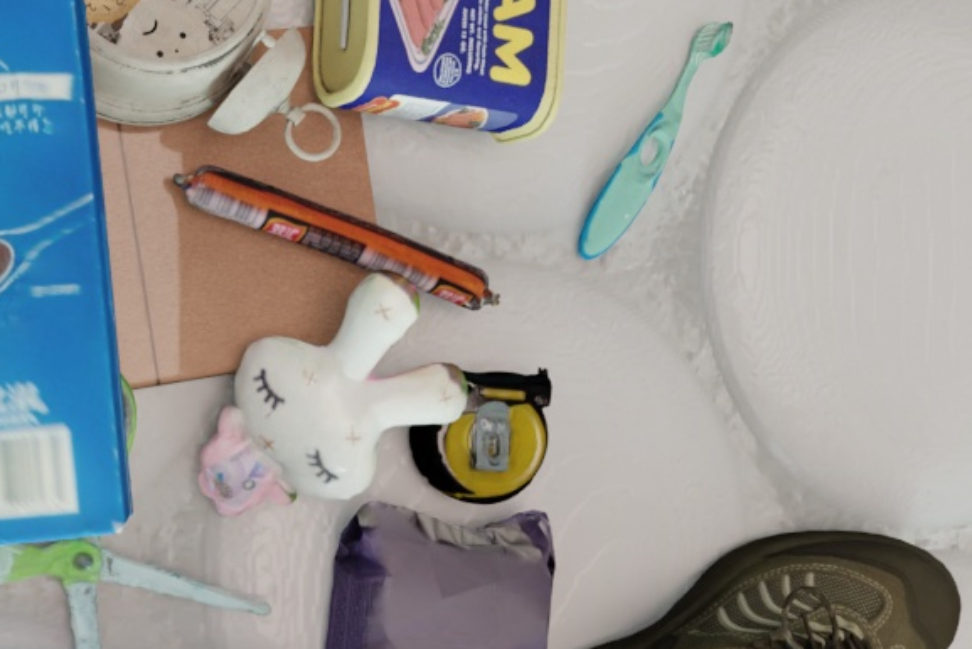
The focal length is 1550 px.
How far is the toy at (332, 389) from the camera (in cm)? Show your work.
Edge pixels: (217, 511), (456, 369)
True size ≈ 11.6 cm
Apparent size = √((456 − 217)² + (511 − 369)²) = 278 px
Distance = focal length × true size ÷ apparent size = 1550 × 11.6 ÷ 278 = 64.7 cm
